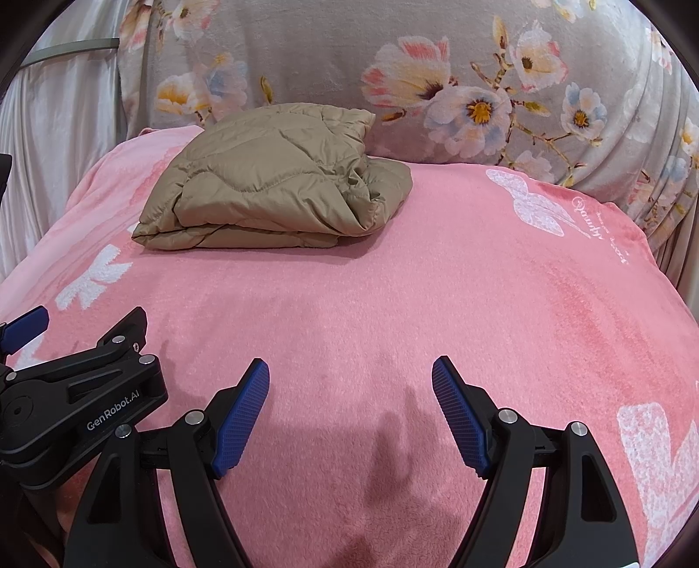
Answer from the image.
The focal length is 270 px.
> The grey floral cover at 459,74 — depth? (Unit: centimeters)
around 38.1 cm
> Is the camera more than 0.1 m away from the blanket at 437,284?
yes
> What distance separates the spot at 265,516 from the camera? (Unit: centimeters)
around 9.0 cm
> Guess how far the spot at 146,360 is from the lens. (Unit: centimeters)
around 7.9 cm
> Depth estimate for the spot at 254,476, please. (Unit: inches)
around 4.1 in
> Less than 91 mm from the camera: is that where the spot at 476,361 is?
no
